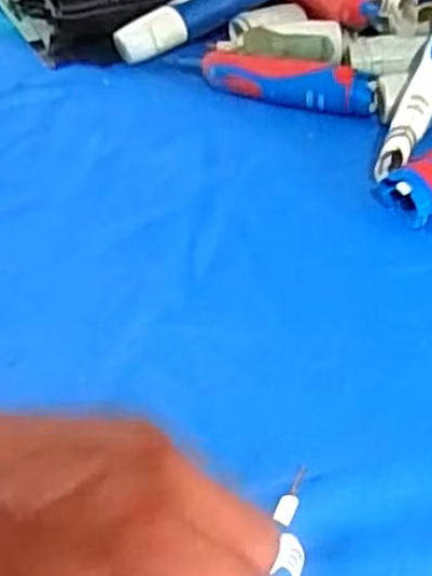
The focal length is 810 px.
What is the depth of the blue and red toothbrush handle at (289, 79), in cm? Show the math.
Edges: (200, 70), (378, 96)
Actual size ≈ 12.8 cm
Size in pixels = √((378 - 200)² + (96 - 70)²) = 180 px
Depth = focal length · actual size / size in pixels = 810 · 12.8 / 180 = 57.6 cm
